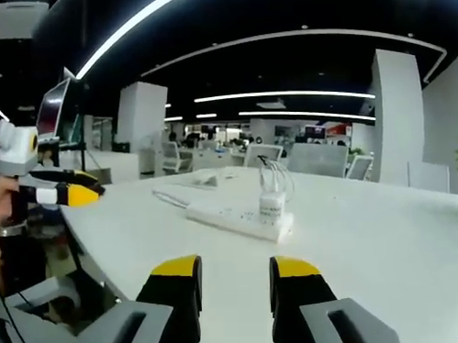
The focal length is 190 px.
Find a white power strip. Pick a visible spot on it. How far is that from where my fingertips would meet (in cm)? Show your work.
Where the fingertips would meet: pixel (252, 253), depth ≈ 12.8 cm
White power strip: pixel (242, 220), depth ≈ 35.4 cm
Ahead = object depth − fingertip depth = 35.4 − 12.8 = 22.6 cm
Right of the fingertips ≈ 0.1 cm
Down from the fingertips ≈ 3.1 cm
Straight-line distance = √(ahead² + right² + down²) = √(22.6² + 0.1² + 3.1²) = 22.8 cm
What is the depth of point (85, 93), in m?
1.293
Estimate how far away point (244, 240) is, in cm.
31.5
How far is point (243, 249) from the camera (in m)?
0.283
